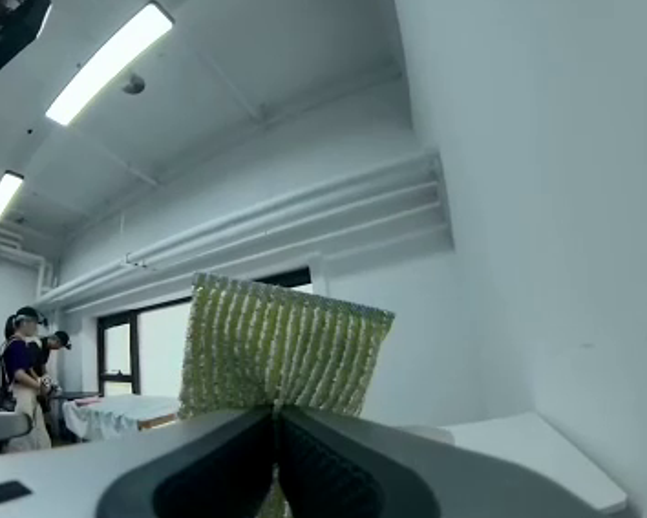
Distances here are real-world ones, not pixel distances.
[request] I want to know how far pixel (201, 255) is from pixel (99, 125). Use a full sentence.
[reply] Measured point to point, pixel (201, 255) and pixel (99, 125) are 5.5 feet apart.
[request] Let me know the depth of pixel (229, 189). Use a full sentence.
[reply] Looking through the camera, pixel (229, 189) is about 7.8 feet away.
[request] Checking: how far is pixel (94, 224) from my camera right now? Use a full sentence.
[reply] The camera's distance to pixel (94, 224) comes out to 10.2 feet.
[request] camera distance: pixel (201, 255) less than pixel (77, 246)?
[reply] yes
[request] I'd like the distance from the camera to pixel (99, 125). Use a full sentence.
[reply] Judging by eye, pixel (99, 125) is 6.6 feet from the camera.
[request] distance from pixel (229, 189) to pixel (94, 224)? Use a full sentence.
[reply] A straight line from pixel (229, 189) to pixel (94, 224) would be 8.2 feet long.
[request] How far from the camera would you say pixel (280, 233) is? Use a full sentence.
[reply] Looking through the camera, pixel (280, 233) is about 7.1 feet away.
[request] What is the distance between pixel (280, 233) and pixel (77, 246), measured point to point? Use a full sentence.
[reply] The direct distance between pixel (280, 233) and pixel (77, 246) works out to 11.5 feet.
